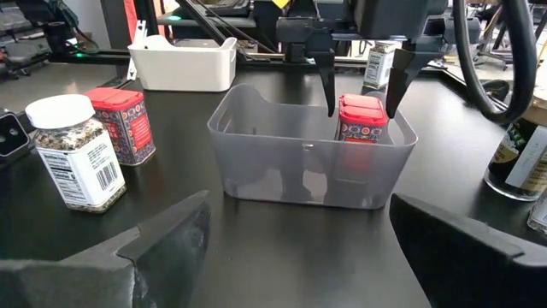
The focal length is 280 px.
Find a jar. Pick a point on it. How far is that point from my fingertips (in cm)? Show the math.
Where the fingertips would meet: pixel (304, 202), depth ≈ 10.9 cm
Jar: pixel (78, 154), depth ≈ 25.2 cm
Forward = object depth - fingertip depth = 25.2 - 10.9 = 14.3 cm
Right of the fingertips ≈ -19.4 cm
Down from the fingertips ≈ -1.9 cm
Distance = √(forward² + right² + down²) = √(14.3² + (-19.4)² + (-1.9)²) = 24.2 cm
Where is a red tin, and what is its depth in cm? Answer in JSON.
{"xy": [124, 124], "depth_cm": 32.2}
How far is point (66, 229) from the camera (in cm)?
26.7
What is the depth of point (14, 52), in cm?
69.1
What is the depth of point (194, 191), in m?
0.32
